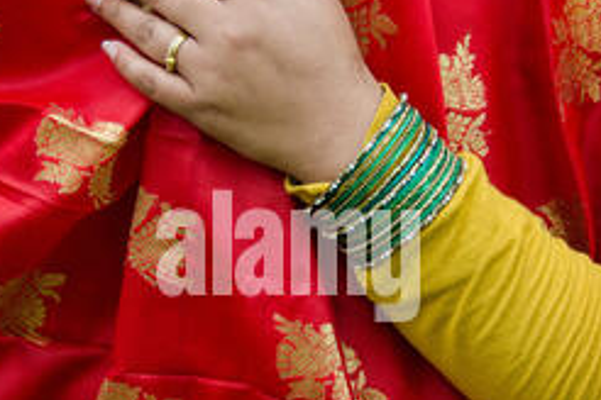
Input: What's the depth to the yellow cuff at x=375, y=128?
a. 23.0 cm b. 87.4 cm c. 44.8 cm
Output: b. 87.4 cm
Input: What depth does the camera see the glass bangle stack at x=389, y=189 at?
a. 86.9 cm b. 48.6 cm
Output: a. 86.9 cm
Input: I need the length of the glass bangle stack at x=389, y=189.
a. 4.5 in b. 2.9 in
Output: b. 2.9 in
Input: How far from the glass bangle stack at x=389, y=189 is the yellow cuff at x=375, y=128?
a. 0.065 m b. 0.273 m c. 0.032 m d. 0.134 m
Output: c. 0.032 m
